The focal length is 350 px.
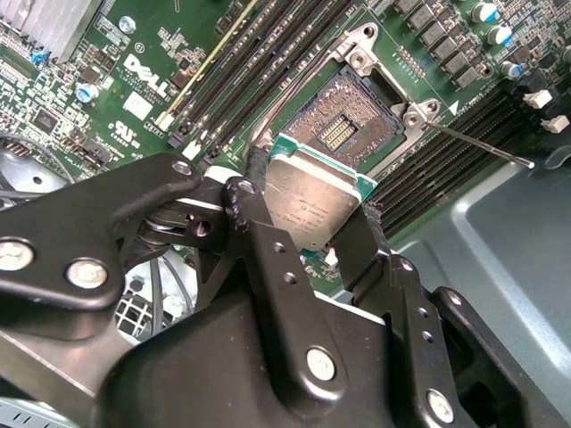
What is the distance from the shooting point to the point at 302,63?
187 mm

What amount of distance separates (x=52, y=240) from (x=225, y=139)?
152 millimetres

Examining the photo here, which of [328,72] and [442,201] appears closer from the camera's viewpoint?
[328,72]

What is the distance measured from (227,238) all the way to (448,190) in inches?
6.73

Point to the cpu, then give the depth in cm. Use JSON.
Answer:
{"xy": [308, 201], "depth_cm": 14.5}

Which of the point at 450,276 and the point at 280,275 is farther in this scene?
the point at 450,276

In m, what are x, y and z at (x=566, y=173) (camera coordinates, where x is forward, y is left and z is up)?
(0.191, -0.154, 0.021)

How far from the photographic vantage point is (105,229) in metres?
0.07

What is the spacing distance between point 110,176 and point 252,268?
1.67 inches

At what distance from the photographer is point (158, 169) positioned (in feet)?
0.32

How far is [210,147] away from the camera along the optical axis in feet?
0.66

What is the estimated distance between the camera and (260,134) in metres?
0.20

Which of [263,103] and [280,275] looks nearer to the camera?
[280,275]

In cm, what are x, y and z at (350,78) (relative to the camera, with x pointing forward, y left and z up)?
(19.0, -3.6, 7.2)

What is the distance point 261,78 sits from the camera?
0.19 m

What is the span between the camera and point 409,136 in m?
0.21

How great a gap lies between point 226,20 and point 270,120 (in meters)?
0.06

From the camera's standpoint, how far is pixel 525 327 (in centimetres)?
15.5
